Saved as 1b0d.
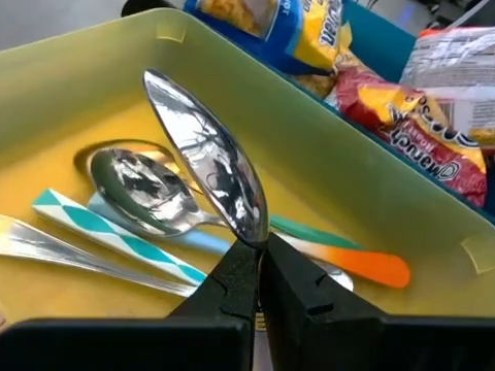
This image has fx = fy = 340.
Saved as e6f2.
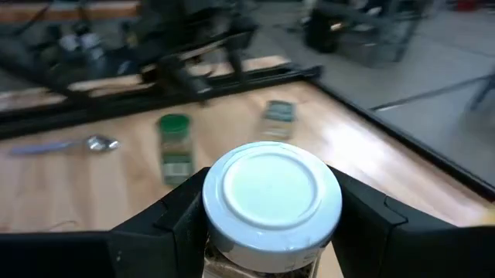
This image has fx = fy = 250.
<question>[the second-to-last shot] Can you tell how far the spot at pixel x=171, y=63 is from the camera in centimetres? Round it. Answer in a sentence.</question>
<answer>The camera sees the spot at pixel x=171, y=63 at a depth of 25 centimetres.</answer>
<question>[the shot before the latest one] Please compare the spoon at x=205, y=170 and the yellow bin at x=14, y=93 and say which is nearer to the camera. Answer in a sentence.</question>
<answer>Between the spoon at x=205, y=170 and the yellow bin at x=14, y=93, the one that comes first in depth is the spoon.</answer>
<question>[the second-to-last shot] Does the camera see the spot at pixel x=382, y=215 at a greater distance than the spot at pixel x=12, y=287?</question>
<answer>Yes</answer>
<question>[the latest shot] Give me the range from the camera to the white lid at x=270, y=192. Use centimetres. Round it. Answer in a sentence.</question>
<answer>The range from the camera to the white lid at x=270, y=192 is 8 centimetres.</answer>
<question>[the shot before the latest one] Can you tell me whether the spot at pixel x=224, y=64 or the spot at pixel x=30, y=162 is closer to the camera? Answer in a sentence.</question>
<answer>Between the spot at pixel x=224, y=64 and the spot at pixel x=30, y=162, the lens is nearest to the spot at pixel x=30, y=162.</answer>
